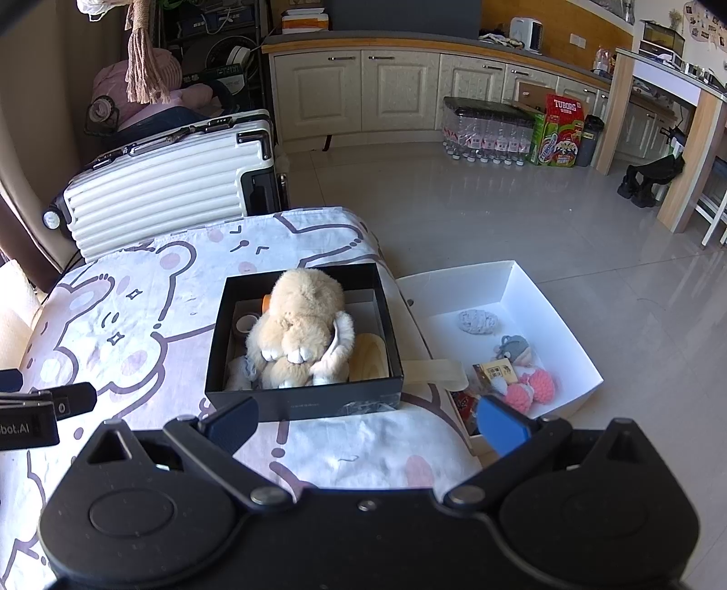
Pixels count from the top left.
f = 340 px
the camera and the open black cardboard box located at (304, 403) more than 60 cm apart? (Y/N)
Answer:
N
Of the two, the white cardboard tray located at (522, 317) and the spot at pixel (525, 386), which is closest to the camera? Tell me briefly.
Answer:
That's the spot at pixel (525, 386).
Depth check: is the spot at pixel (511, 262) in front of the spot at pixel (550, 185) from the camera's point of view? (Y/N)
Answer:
Y
